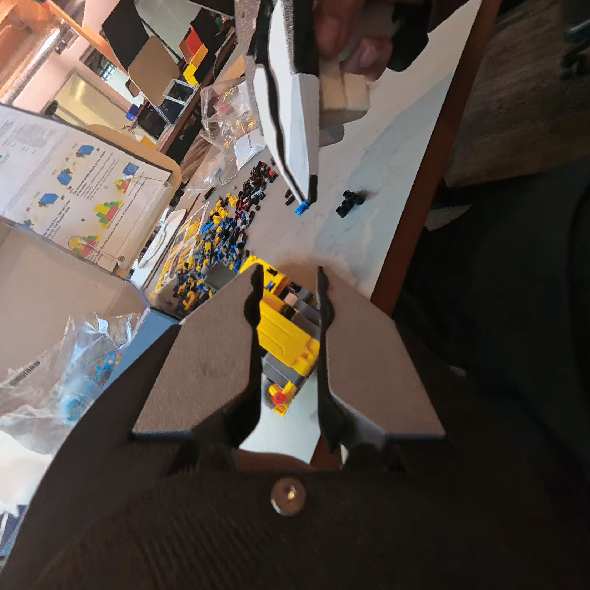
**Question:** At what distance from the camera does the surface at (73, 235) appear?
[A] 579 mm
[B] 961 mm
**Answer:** [A] 579 mm

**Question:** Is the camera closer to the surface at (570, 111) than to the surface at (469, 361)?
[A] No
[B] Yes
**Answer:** [A] No

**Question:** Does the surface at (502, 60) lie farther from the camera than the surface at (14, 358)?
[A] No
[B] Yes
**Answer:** [B] Yes

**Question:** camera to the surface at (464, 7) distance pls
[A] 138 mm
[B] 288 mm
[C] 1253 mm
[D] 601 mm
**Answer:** [B] 288 mm

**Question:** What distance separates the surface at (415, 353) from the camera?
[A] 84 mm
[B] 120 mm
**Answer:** [A] 84 mm

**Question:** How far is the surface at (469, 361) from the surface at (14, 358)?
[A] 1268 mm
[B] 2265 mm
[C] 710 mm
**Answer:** [C] 710 mm

